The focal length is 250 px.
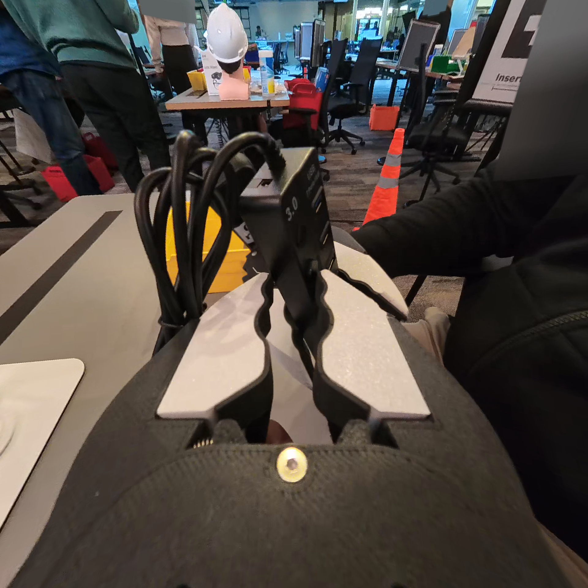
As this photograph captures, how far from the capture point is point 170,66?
7.870 ft

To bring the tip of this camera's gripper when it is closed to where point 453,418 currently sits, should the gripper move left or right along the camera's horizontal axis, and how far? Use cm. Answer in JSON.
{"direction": "right", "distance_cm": 3.9}

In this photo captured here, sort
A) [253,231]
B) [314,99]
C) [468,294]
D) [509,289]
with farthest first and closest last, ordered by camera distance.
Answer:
[314,99] → [468,294] → [509,289] → [253,231]

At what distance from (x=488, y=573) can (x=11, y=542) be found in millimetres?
415

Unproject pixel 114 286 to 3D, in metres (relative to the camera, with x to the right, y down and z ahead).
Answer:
(-0.355, -0.016, 0.490)

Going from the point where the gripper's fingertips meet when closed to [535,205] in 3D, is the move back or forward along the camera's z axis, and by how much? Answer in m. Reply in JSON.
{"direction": "forward", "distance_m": 0.163}

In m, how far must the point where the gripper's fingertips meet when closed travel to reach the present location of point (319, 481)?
0.107

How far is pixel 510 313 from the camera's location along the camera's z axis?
0.274 meters

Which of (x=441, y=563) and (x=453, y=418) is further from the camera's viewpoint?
(x=453, y=418)

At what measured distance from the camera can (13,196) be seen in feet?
7.084

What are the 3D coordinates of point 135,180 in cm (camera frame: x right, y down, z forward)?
(-113.0, -81.3, 176.2)

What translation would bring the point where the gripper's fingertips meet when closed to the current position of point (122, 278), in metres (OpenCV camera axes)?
(-0.350, -0.021, 0.362)

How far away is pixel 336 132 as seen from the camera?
3244 millimetres

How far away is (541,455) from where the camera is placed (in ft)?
0.736

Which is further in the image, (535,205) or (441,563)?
(535,205)

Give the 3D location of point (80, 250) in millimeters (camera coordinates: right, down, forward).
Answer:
(-499, -102, 576)

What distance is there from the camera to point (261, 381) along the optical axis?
70 mm

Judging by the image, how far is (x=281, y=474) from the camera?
0.049 metres

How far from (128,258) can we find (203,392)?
0.604m

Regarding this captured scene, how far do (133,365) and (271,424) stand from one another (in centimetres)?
22.7

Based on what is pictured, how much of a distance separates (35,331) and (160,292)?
0.493 m

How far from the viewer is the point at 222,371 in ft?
0.239

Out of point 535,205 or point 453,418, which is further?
point 535,205

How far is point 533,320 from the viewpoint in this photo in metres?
0.246

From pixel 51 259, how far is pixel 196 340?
0.699m

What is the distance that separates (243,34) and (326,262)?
1817mm

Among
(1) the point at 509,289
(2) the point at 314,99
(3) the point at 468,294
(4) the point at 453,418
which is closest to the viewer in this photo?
(4) the point at 453,418
